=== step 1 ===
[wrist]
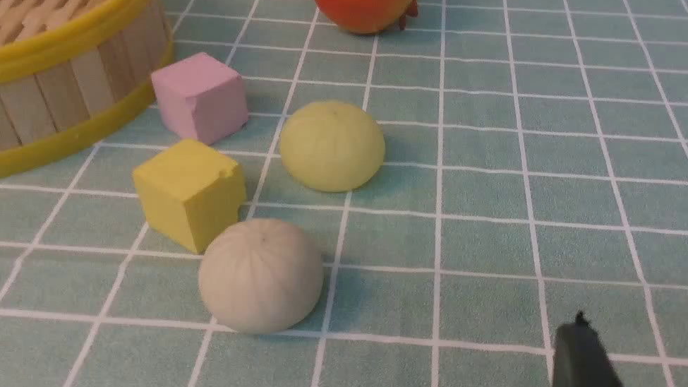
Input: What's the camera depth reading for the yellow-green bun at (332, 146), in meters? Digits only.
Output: 0.327
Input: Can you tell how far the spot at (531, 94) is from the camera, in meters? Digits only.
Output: 0.412
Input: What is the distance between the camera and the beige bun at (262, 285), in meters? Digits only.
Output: 0.259
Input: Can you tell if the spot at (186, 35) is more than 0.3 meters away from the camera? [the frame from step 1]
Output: yes
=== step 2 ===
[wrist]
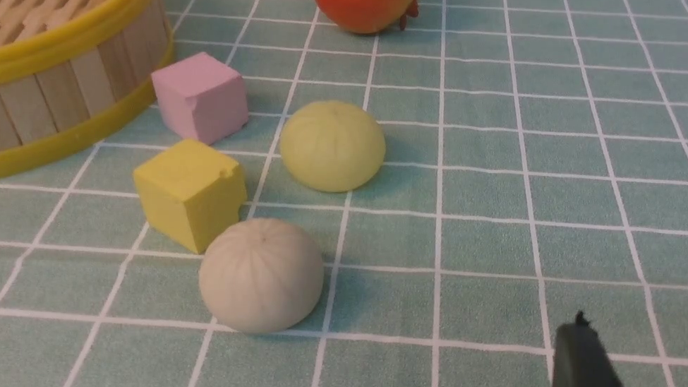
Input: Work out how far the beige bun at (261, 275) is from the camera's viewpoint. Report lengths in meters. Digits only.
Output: 0.259
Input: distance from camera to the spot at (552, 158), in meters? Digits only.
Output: 0.362
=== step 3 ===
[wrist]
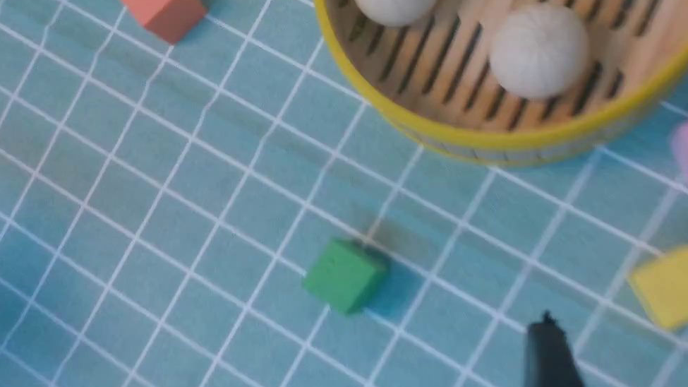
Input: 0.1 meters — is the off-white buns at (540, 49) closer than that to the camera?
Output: no
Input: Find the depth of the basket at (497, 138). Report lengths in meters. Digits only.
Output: 0.323
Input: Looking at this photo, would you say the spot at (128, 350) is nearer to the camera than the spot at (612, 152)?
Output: no
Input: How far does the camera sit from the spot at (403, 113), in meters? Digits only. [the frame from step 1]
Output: 0.403
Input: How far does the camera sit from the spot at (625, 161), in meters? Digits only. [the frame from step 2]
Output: 0.357
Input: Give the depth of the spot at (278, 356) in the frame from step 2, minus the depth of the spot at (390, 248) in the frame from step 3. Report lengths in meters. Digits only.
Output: -0.132
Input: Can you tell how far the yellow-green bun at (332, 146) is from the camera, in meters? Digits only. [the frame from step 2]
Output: 0.328
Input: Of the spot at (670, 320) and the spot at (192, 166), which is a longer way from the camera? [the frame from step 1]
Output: spot at (192, 166)
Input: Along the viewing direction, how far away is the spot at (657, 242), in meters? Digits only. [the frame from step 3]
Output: 0.352
